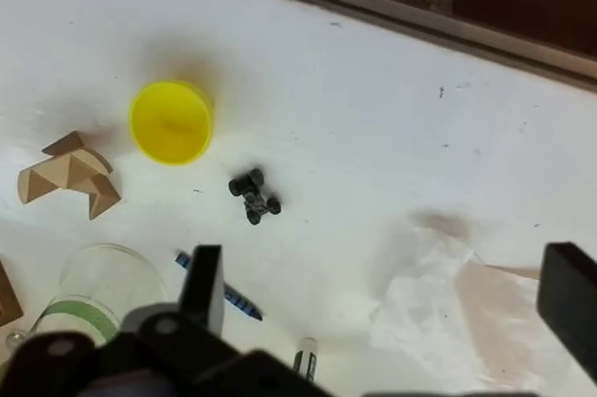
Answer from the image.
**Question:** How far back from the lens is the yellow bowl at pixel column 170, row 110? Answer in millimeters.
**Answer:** 419 mm.

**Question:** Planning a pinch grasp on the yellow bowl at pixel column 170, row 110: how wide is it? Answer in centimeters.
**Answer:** Looks like 5.9 cm.

